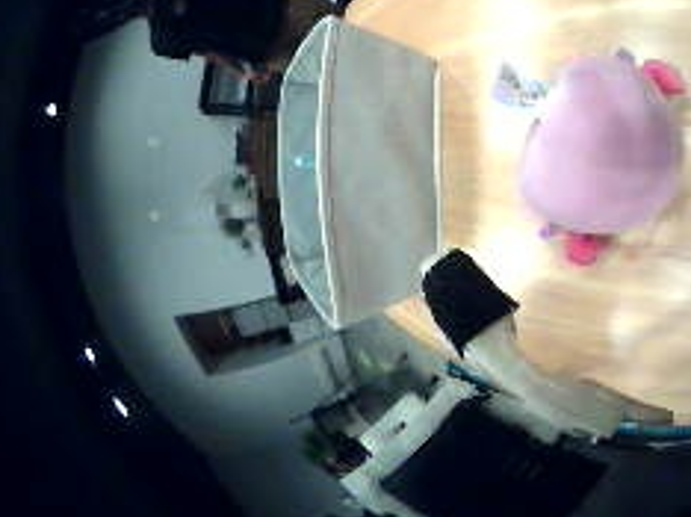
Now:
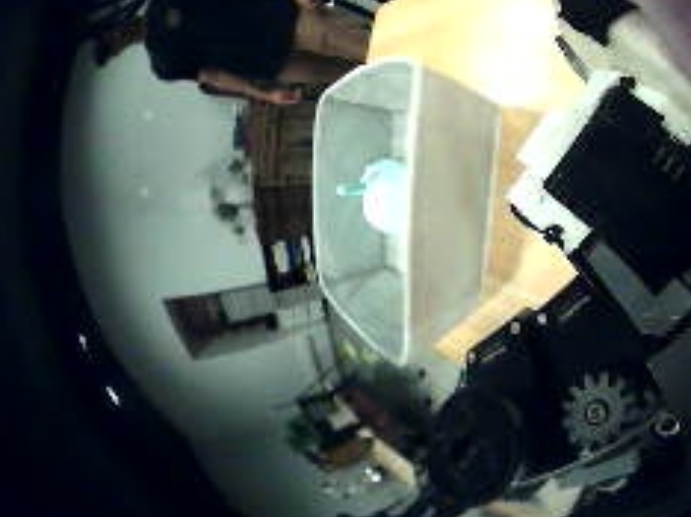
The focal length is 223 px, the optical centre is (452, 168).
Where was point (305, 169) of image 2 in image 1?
hidden
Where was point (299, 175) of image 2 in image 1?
hidden
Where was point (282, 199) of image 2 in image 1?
hidden
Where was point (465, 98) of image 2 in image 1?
[391, 47]
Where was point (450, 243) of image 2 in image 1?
[383, 192]
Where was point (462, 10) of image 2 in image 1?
out of view
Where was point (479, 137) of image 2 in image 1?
[415, 87]
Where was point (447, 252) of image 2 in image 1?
[380, 202]
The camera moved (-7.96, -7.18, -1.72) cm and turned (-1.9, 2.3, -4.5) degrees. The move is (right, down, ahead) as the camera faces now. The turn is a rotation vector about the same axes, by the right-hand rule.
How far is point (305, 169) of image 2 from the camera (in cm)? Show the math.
Match in image 1: hidden, so can't triangulate
Estimated depth ≈ 188.0 cm
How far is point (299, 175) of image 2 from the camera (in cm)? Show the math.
Match in image 1: hidden, so can't triangulate
Estimated depth ≈ 184.2 cm
